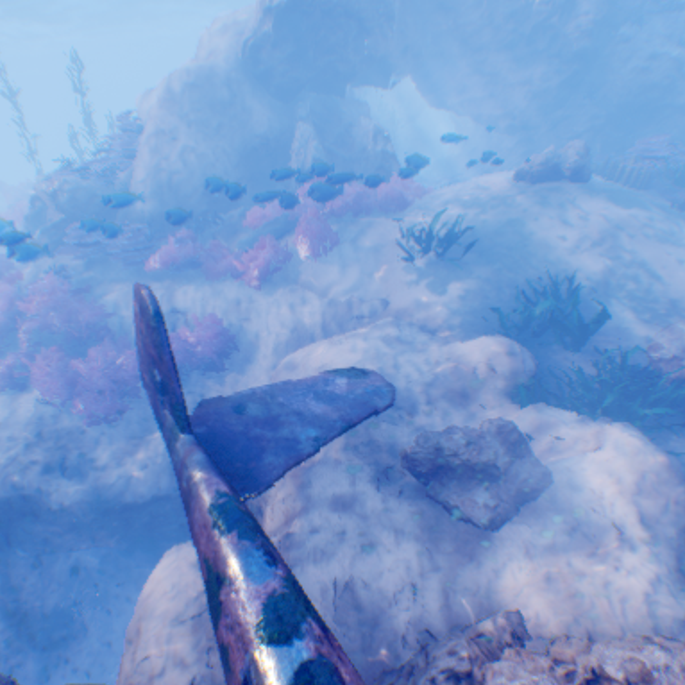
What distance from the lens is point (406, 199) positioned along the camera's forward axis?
643 inches

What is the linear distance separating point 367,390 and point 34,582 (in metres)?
10.1

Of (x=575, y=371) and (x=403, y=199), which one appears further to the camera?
(x=403, y=199)

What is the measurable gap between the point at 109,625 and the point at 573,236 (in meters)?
15.1

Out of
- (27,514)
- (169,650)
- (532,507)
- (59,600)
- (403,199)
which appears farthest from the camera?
(403,199)

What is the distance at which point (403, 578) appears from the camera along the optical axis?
6.08 m

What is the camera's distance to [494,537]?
627 centimetres

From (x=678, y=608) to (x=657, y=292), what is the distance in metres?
8.21

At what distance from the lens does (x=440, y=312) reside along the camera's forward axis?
12222 mm

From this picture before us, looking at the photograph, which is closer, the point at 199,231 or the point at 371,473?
the point at 371,473

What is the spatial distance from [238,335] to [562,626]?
9.90m

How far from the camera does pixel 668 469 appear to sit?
6.61 meters

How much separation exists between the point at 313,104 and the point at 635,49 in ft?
34.4

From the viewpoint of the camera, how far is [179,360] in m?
13.4

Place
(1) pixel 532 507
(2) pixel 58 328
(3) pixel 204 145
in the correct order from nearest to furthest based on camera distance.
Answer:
(1) pixel 532 507 → (2) pixel 58 328 → (3) pixel 204 145

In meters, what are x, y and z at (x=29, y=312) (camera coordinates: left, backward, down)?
(7.84, -13.98, -0.72)

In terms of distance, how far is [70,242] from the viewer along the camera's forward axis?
51.0 ft

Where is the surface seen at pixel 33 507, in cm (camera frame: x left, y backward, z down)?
(604, -1060, 322)

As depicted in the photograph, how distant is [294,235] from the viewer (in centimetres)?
1576

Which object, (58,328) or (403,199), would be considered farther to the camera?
(403,199)

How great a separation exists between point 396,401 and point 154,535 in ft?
22.5

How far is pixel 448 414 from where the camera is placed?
9.25m

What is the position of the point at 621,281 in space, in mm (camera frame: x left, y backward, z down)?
(-5688, -12228, -1190)
